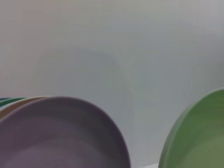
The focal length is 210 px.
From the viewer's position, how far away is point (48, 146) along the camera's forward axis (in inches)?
10.22

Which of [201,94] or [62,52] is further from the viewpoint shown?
[201,94]

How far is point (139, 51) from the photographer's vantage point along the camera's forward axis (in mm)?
498

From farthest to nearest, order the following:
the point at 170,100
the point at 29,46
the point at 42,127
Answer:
the point at 170,100 > the point at 29,46 > the point at 42,127

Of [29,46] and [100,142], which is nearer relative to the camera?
[100,142]

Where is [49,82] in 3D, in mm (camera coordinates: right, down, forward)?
(-121, -4, 433)

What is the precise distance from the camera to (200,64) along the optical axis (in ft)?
1.802

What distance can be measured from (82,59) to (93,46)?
3.9 cm

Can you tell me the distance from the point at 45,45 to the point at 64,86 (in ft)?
0.305

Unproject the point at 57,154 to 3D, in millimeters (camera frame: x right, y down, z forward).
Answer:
(-65, 86, 267)

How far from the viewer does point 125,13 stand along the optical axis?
1.616ft

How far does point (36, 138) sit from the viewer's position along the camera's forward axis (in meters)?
0.247

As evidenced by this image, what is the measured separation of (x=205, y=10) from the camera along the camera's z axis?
557 millimetres

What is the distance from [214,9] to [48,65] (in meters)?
0.451

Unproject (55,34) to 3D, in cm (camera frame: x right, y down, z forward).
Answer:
(-11.1, -10.5, 44.3)

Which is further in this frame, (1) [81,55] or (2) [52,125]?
(1) [81,55]

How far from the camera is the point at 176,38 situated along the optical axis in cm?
53.0

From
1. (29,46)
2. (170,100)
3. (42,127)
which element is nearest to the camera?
(42,127)

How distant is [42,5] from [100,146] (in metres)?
0.311

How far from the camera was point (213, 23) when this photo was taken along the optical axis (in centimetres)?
56.4

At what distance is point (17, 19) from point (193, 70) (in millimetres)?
422

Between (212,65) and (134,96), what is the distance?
235mm

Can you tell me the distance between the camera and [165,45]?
1.707ft
